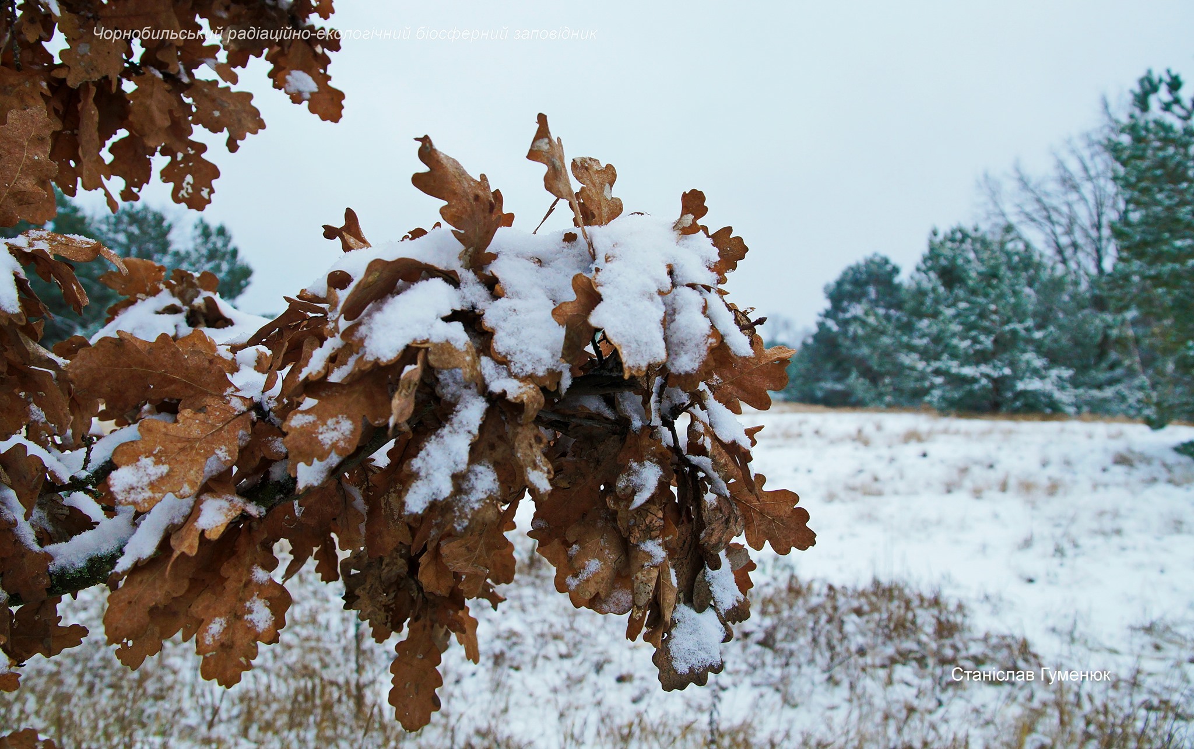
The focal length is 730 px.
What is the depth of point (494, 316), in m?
0.413
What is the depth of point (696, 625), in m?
0.455
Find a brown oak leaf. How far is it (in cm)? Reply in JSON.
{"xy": [151, 369], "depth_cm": 45.9}
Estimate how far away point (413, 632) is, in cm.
55.9
